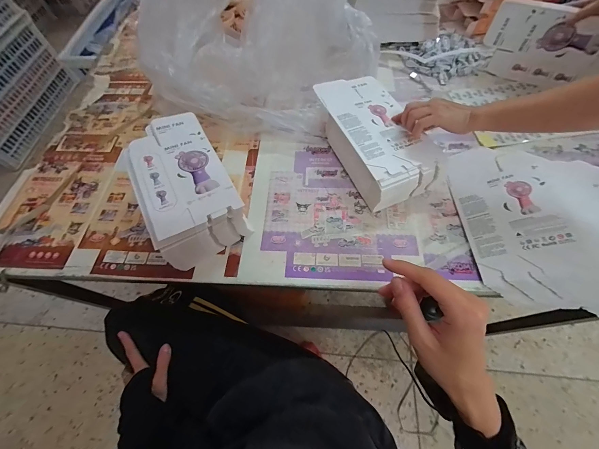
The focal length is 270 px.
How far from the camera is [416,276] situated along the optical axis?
9.55 inches

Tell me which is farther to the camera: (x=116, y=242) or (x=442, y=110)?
(x=116, y=242)

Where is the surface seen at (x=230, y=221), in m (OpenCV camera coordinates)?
(-0.109, -0.005, 0.420)

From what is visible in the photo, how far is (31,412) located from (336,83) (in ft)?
5.047

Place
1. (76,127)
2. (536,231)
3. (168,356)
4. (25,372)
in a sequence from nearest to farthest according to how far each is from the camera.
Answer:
(536,231), (168,356), (76,127), (25,372)

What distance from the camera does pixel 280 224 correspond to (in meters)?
0.479

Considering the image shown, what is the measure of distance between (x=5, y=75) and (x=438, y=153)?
7.261 ft

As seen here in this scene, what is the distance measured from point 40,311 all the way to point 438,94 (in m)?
1.704

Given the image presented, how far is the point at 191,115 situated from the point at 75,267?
0.340 metres

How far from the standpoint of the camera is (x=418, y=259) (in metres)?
0.436

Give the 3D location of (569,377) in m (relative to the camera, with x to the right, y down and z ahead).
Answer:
(0.964, 0.547, 0.949)

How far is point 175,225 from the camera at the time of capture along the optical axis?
0.383 m

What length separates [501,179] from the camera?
45.2 centimetres

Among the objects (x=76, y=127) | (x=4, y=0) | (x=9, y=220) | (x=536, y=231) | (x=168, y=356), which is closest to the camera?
(x=536, y=231)

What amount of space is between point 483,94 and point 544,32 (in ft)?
0.480

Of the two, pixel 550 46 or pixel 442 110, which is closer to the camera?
pixel 442 110

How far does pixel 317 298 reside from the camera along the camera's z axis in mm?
1103

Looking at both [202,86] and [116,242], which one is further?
[202,86]

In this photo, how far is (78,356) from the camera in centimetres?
107.5

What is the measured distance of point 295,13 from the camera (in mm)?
508

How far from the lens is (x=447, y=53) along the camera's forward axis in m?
0.634

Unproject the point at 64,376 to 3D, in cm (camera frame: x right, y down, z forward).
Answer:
(-92.4, 59.8, 104.5)

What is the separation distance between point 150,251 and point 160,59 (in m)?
0.438
